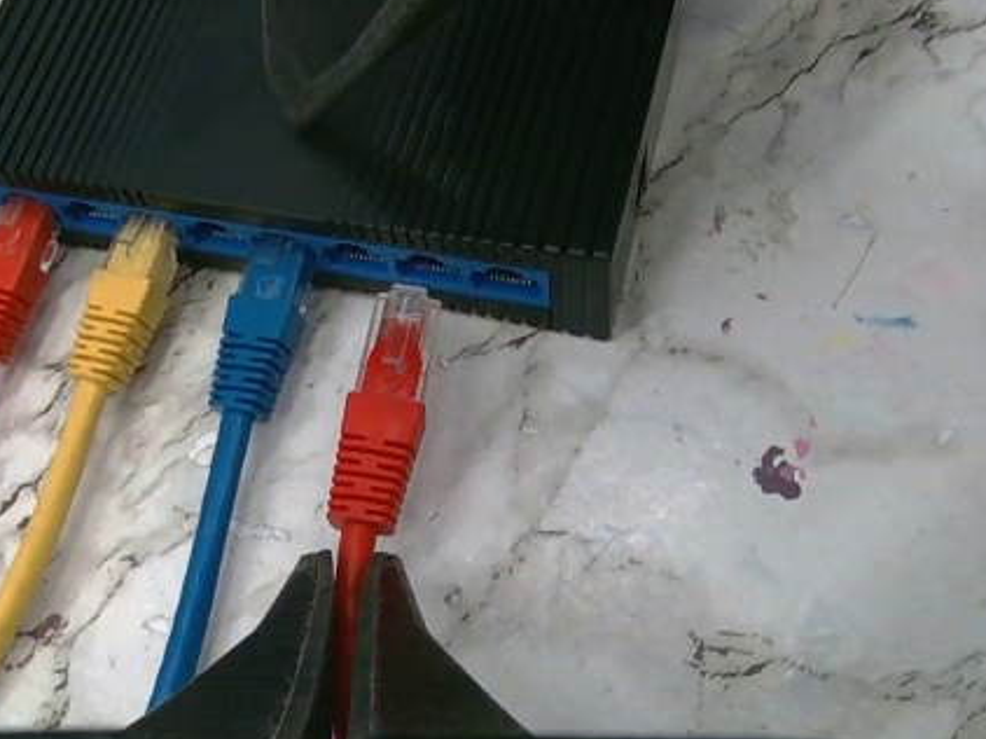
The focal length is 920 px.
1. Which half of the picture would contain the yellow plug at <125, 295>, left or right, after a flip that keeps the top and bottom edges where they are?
Right
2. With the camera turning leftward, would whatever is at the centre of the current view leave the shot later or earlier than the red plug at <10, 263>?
Earlier
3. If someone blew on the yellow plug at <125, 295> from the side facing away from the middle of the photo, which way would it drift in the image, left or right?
Right
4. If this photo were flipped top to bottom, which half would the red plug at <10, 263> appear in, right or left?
Left
